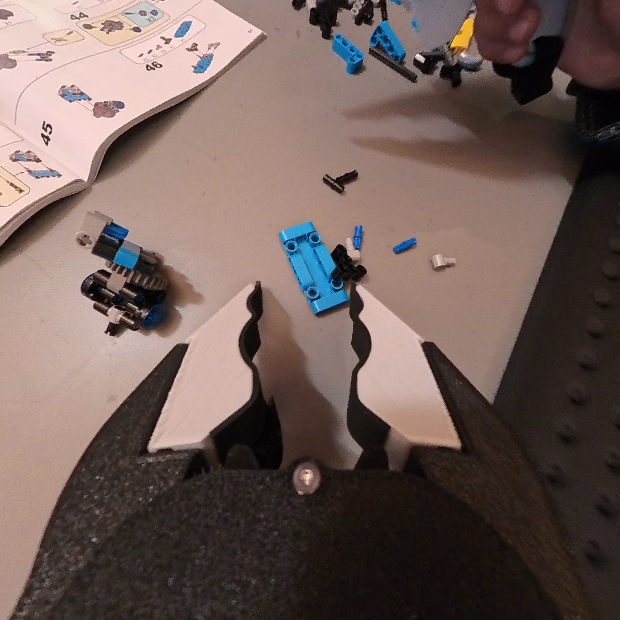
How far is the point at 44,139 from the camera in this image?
15.8 centimetres

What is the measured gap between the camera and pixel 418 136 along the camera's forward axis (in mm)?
203

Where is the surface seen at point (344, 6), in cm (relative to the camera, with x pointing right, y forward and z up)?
(3.0, 22.9, 26.7)

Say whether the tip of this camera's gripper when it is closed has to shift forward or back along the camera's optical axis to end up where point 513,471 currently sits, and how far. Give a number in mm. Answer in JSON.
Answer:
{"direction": "back", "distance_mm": 96}

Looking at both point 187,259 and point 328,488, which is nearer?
point 328,488

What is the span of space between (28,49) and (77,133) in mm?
68

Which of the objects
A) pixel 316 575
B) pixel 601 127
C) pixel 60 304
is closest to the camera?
pixel 316 575

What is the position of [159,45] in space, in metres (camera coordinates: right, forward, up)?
(-0.111, 0.192, 0.195)

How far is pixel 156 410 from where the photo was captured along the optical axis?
0.068m

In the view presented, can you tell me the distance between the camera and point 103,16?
19.0 cm

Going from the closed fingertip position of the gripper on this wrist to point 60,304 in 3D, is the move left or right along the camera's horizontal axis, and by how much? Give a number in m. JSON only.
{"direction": "left", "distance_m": 0.137}

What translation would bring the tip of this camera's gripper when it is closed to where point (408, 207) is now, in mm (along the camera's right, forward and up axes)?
(70, 33, 59)

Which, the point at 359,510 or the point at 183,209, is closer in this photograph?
the point at 359,510

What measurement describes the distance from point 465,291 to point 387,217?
0.238 ft

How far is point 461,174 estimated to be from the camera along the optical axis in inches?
7.83

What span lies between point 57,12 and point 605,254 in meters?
0.405

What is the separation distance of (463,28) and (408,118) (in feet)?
0.363

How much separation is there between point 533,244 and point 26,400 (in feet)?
1.061

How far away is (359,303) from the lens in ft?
0.399

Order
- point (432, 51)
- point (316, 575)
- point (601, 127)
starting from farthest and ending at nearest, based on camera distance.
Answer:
1. point (432, 51)
2. point (601, 127)
3. point (316, 575)

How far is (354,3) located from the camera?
8.98 inches

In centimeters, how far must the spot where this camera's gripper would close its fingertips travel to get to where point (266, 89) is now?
16.3

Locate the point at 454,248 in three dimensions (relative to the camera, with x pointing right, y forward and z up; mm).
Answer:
(101, 181, 43)

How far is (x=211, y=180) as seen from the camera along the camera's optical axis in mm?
173

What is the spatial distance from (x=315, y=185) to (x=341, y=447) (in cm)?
16.6

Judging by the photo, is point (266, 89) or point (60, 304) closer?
point (60, 304)

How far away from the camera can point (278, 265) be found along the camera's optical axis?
0.537ft
